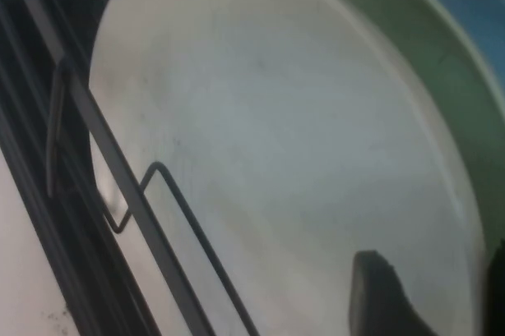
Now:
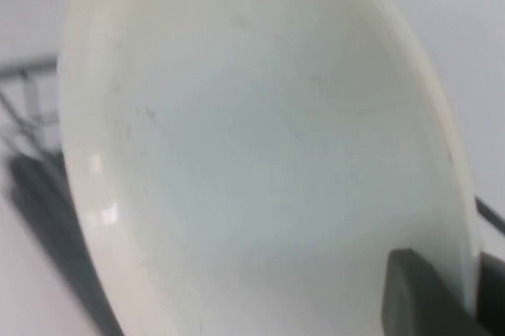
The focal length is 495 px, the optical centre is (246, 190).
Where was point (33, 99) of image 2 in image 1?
out of view
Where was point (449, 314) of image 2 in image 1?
on the gripper
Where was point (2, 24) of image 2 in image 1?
out of view
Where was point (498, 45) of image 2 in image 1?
out of view
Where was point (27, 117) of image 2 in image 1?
out of view
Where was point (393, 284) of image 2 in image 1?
on the gripper
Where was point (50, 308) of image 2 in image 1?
out of view
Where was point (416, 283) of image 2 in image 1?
on the gripper
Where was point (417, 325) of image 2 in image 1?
on the gripper
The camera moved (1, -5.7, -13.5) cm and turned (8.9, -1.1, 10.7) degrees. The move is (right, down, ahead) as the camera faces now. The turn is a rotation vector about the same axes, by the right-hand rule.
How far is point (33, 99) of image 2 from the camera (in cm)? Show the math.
Match in image 1: out of view, so can't triangulate
Estimated depth ≈ 52.7 cm
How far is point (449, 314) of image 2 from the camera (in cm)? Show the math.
Match in image 1: it moves with the camera, so can't triangulate
Estimated depth ≈ 8.1 cm
